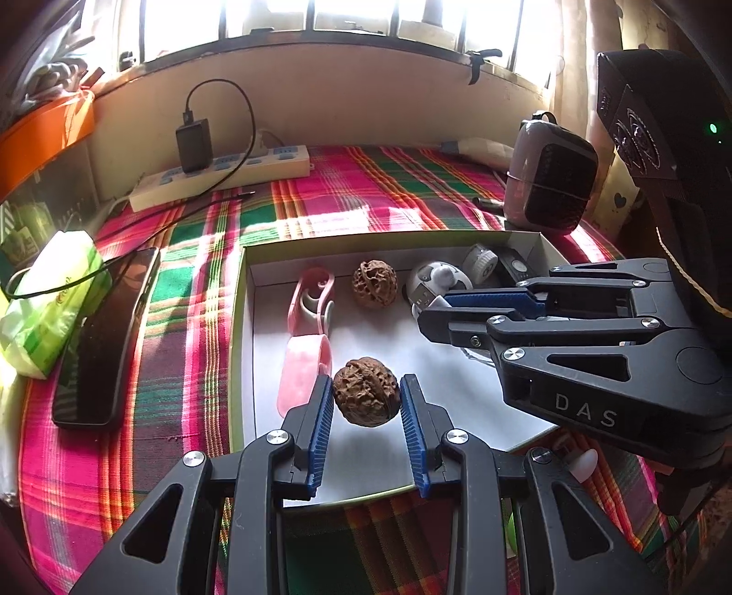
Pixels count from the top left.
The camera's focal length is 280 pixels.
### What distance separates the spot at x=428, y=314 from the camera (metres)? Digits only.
0.141

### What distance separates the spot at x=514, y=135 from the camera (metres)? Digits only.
0.472

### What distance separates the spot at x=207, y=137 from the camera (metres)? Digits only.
0.275

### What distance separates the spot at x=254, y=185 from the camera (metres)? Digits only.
0.300

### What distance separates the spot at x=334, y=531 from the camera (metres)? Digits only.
0.094

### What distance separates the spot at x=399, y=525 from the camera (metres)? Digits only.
0.098

